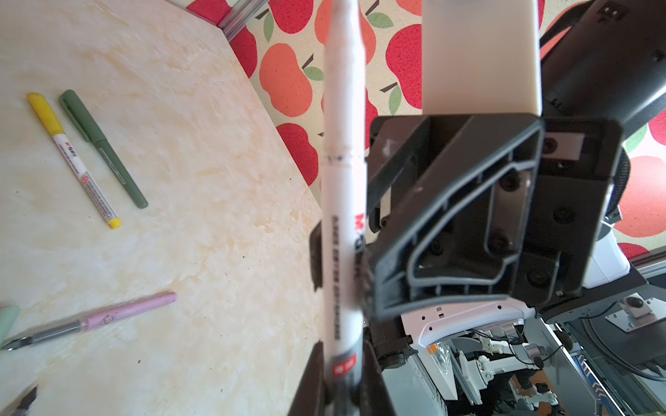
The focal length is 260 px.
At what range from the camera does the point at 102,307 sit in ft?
0.809

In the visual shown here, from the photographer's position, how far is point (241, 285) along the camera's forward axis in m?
0.390

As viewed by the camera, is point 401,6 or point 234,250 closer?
point 234,250

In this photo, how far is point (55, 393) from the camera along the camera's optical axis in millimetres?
202

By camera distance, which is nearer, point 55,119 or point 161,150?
point 55,119

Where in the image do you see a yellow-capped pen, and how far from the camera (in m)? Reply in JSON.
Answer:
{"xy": [75, 160], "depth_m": 0.268}

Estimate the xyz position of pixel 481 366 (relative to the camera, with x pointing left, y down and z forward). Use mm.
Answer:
(-699, 694, 1216)

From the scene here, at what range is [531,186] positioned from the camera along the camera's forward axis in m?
0.087

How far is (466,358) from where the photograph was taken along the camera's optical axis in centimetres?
128.3

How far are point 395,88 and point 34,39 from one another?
62.1cm

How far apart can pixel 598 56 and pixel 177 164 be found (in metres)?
0.441

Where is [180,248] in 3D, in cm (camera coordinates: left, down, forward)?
(19.0, 4.8, 33.4)

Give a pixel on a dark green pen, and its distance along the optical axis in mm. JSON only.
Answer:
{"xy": [103, 147], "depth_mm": 297}

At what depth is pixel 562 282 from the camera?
0.345ft

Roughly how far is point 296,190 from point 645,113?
0.583m

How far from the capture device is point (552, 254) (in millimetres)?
104

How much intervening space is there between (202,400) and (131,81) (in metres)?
0.400

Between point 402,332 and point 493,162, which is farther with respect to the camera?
point 402,332

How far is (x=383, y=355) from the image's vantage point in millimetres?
454
